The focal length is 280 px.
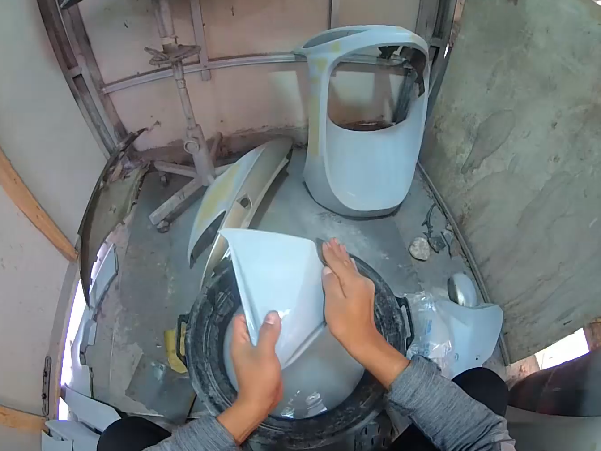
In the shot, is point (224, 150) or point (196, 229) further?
point (224, 150)

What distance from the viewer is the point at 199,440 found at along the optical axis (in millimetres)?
220

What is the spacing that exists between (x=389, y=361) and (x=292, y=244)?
0.679ft

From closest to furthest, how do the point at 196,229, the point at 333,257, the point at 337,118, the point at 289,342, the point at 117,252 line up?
the point at 289,342 < the point at 333,257 < the point at 196,229 < the point at 117,252 < the point at 337,118

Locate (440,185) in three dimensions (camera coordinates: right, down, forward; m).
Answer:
(0.596, -0.170, 1.052)

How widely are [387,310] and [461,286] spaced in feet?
1.277

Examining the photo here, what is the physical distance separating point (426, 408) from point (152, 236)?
0.986m

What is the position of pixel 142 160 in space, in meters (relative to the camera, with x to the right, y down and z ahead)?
(-0.752, -0.321, 1.143)

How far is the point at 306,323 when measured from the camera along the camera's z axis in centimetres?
34.4

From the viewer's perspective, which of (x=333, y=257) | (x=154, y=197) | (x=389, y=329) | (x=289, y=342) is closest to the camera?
(x=289, y=342)

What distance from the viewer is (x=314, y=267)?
0.372 meters

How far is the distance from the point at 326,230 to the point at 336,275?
588mm

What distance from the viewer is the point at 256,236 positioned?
388 mm

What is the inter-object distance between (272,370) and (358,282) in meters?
0.151

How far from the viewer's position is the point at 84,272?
0.692m

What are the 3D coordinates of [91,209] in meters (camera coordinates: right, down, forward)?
(-0.791, -0.069, 0.829)

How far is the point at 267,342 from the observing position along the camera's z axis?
0.981 ft

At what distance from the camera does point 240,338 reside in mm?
316

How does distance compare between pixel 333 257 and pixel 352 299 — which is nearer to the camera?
pixel 352 299

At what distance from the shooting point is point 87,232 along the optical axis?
78.1 cm

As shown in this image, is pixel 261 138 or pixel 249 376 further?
pixel 261 138

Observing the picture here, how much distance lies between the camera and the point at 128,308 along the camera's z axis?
2.400 ft

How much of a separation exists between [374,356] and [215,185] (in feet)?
2.458
